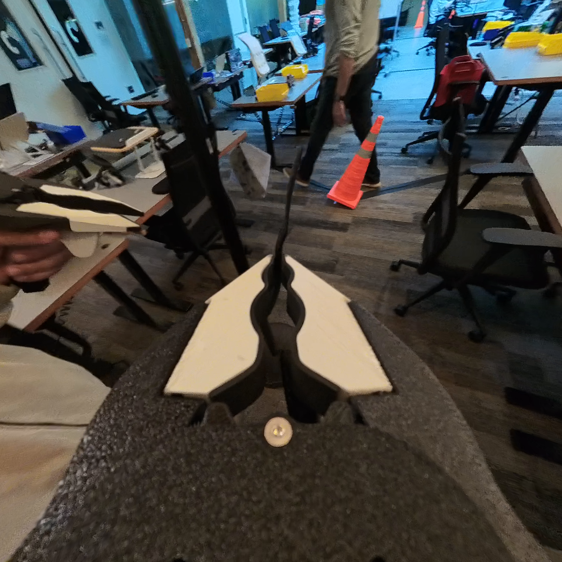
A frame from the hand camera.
**Pixel x=238, y=202 is how far from the camera?**
2.68 m.

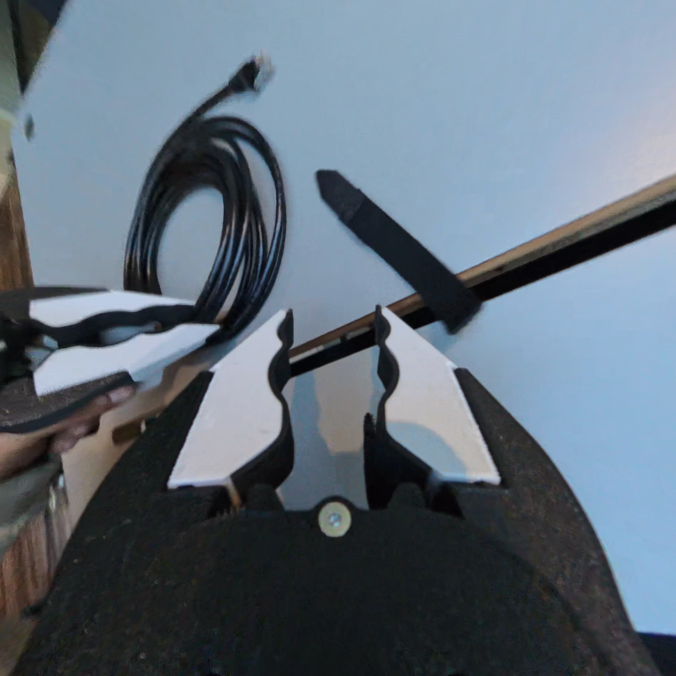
**Pixel x=354, y=129 is how far from the camera?**
0.19 m.

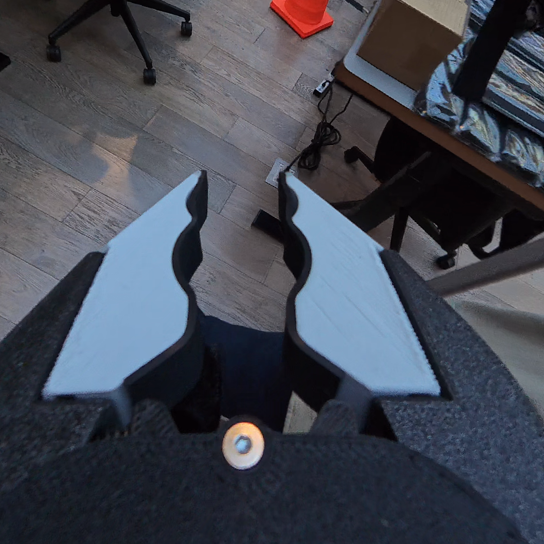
**Pixel x=495, y=130 is how far from the camera?**
0.73 m.

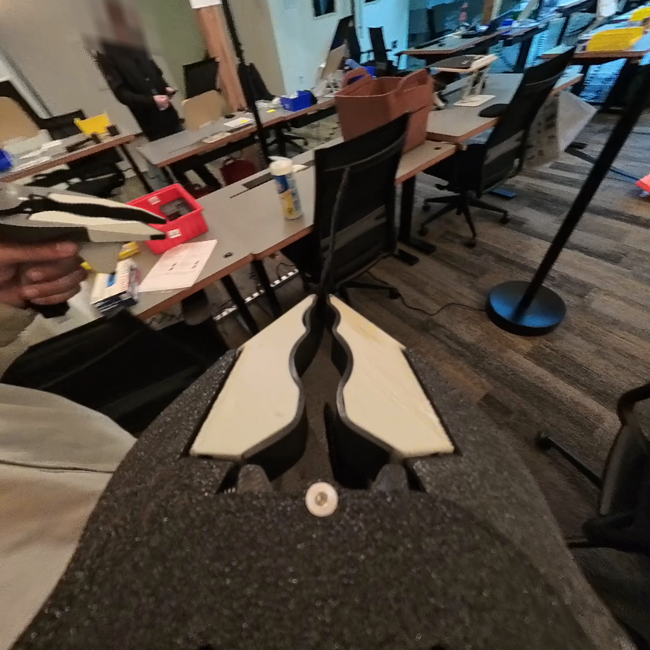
**Pixel x=191, y=127 is how far from the camera?**
2.27 m.

